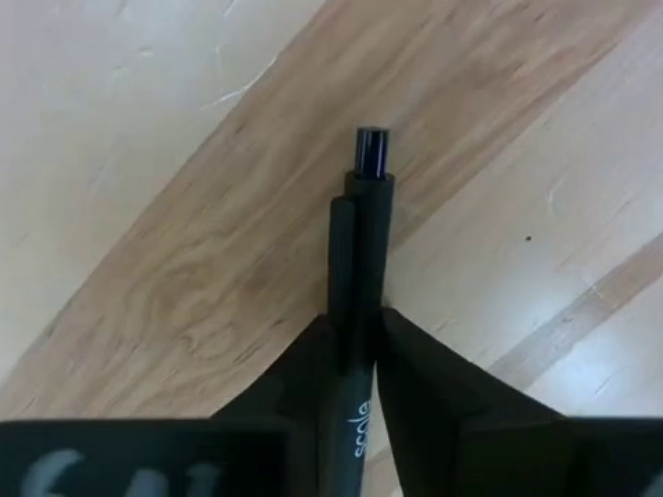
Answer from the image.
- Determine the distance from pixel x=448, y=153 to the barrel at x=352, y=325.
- It's about 1.6 in.
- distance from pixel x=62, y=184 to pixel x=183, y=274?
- They're about 1.2 in apart.
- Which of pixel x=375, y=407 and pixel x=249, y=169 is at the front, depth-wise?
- Pixel x=249, y=169 is closer.
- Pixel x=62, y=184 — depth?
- About 3.4 in.
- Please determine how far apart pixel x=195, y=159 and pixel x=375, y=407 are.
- The distance is about 2.9 in.
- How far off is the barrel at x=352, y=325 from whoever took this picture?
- It's roughly 3.8 in from the lens.
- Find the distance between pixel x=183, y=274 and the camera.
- About 3.7 in from the camera.
